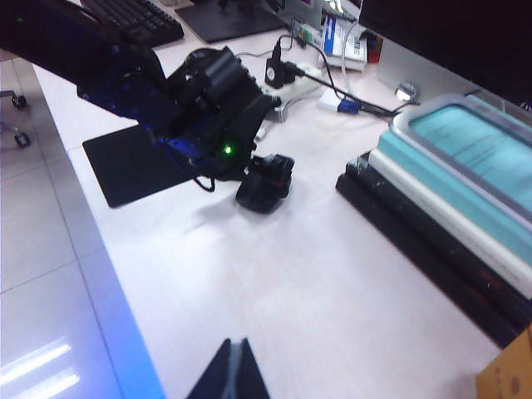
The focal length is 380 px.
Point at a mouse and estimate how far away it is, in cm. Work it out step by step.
Position in the image: (255, 198)
Endpoints: (246, 174), (289, 192)
Span in the image = √((289 − 246)² + (192 − 174)²) = 47 px
True span ≈ 6.2 cm
Depth = focal length × true span ÷ span in the image = 380 × 6.2 ÷ 47 = 50.1 cm
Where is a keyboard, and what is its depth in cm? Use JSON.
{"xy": [132, 22], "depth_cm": 89.7}
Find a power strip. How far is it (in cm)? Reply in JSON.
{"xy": [298, 78], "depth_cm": 72.4}
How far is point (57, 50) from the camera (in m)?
0.288
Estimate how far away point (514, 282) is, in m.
0.398
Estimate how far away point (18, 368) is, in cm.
109.9
